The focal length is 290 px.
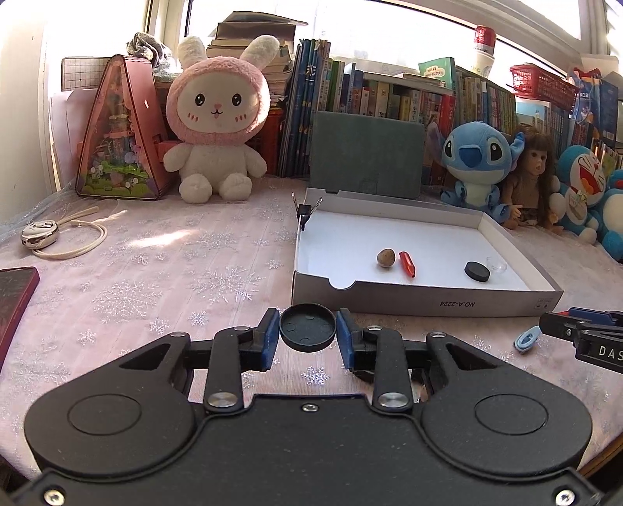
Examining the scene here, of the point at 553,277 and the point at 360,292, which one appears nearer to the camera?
the point at 360,292

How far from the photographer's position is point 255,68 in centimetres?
39.3

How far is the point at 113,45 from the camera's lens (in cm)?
43.2

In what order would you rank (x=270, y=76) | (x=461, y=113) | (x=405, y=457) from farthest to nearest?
(x=461, y=113), (x=270, y=76), (x=405, y=457)

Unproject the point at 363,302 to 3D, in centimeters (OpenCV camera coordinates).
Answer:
(4.4, 4.7, 23.4)

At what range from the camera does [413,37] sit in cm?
65.6

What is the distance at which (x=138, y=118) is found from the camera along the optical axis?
0.369 m

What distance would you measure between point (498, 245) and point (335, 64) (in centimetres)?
44.8

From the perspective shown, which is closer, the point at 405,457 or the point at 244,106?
the point at 405,457

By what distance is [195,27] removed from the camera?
616mm

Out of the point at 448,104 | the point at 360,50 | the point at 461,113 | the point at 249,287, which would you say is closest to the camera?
the point at 249,287

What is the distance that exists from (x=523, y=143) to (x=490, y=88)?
213mm

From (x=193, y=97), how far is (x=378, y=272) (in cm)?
34.9

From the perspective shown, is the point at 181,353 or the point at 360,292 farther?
the point at 360,292

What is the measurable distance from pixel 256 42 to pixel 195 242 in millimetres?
354

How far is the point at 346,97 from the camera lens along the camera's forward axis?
53.7 centimetres

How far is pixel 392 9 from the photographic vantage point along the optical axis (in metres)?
0.622

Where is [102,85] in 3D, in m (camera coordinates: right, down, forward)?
(-0.332, -0.257, 0.321)

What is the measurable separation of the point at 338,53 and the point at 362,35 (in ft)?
0.368

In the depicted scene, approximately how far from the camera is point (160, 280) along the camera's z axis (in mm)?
247

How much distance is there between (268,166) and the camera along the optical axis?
0.552m

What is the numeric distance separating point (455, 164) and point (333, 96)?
0.276 m

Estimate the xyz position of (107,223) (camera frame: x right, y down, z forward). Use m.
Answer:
(-0.281, -0.031, 0.332)
